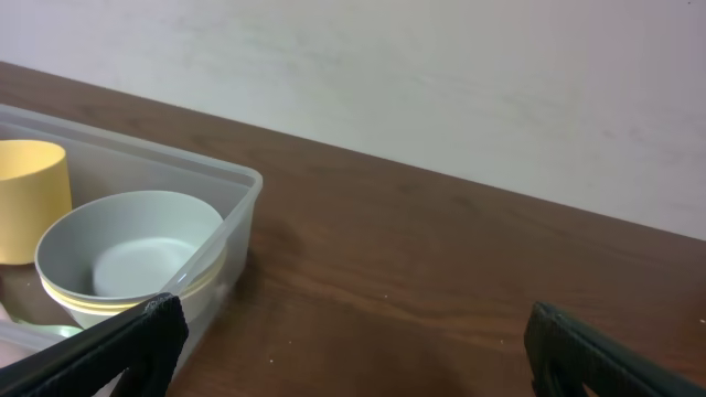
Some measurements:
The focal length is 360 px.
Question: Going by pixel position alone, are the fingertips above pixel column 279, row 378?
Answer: yes

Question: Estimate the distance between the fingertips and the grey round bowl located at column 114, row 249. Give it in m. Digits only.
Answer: 0.28

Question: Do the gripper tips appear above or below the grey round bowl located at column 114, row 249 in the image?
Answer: below

